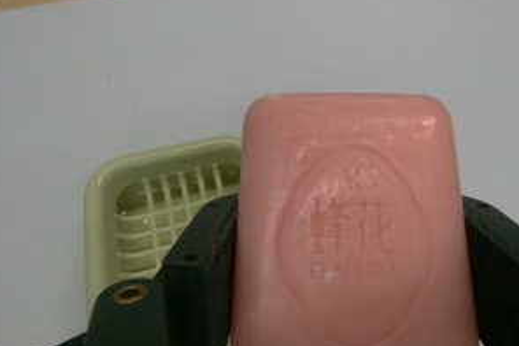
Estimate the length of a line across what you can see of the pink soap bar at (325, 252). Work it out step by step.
Real size ≈ 4.9 cm
Endpoints: (237, 252), (467, 252)
Size in the image = 467 - 237 = 230 px
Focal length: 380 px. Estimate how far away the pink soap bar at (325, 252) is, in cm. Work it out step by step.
Depth = focal length * real size / size in the image = 380 * 4.9 / 230 = 8.1 cm
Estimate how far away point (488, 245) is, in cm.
7.7
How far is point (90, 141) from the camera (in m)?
0.224
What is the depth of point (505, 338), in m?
0.072
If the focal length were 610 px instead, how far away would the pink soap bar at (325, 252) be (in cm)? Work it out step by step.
Depth = focal length * real size / size in the image = 610 * 4.9 / 230 = 13.0 cm
